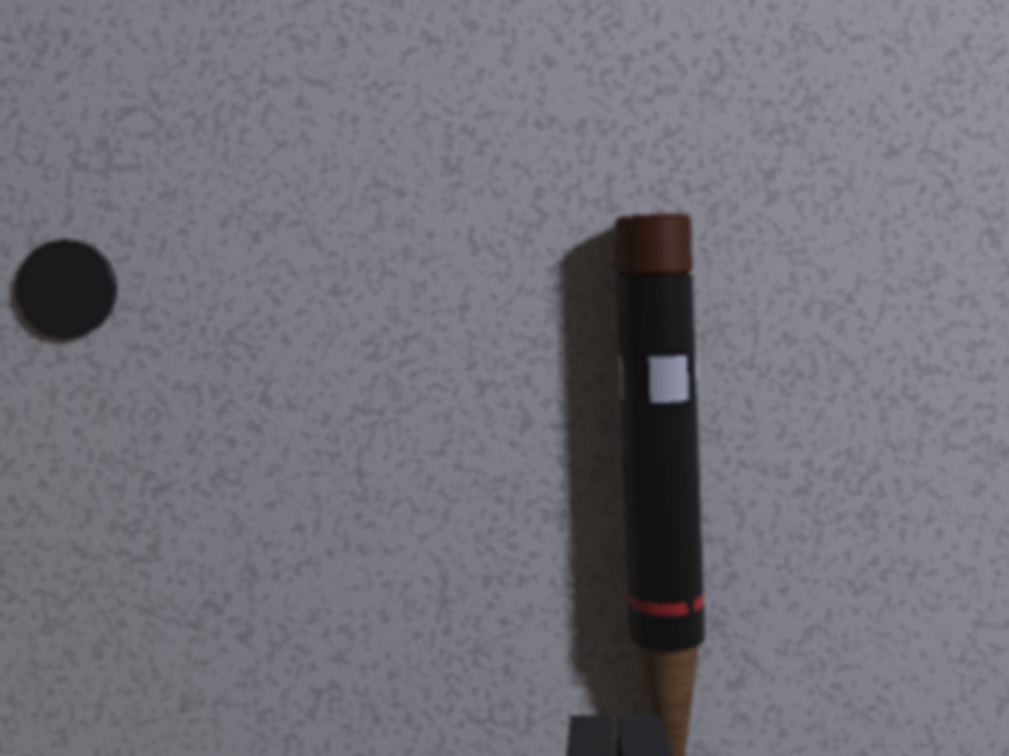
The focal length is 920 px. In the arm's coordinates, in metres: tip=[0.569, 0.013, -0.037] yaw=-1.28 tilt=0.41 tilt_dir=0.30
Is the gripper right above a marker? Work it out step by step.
Marker: pixel (661, 463)
Where the gripper would land: (595, 601)
Offset right in the picture ≈ 0.012 m
Offset up in the picture ≈ 0.033 m
Picture right, in the arm's axes = (cos(yaw), sin(yaw)) = (cos(-1.28), sin(-1.28)) = (0.287, -0.958)
Picture up, in the arm's axes = (-sin(yaw), cos(yaw)) = (0.958, 0.287)
Move = offset right · picture right + offset up · picture up = 0.012 · (0.287, -0.958) + 0.033 · (0.958, 0.287) = (0.035, -0.002) m
Target = tip + move = (0.569, 0.013) + (0.035, -0.002) = (0.604, 0.011) m
Length of the move = √(0.035² + (-0.002)²) = 0.035 m
Lined up (within 0.02 m)? 0.035 ≥ 0.02, so no
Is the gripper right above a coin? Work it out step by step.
Coin: pixel (66, 287)
Where the gripper would land: (595, 601)
Offset right in the picture ≈ -0.112 m
Offset up in the picture ≈ 0.066 m
Picture right, in the arm's axes = (cos(yaw), sin(yaw)) = (cos(-1.28), sin(-1.28)) = (0.287, -0.958)
Picture up, in the arm's axes = (-sin(yaw), cos(yaw)) = (0.958, 0.287)
Move = offset right · picture right + offset up · picture up = -0.112 · (0.287, -0.958) + 0.066 · (0.958, 0.287) = (0.031, 0.126) m
Target = tip + move = (0.569, 0.013) + (0.031, 0.126) = (0.600, 0.139) m
Length of the move = √(0.031² + 0.126²) = 0.130 m
Lined up (within 0.02 m)? 0.130 ≥ 0.02, so no
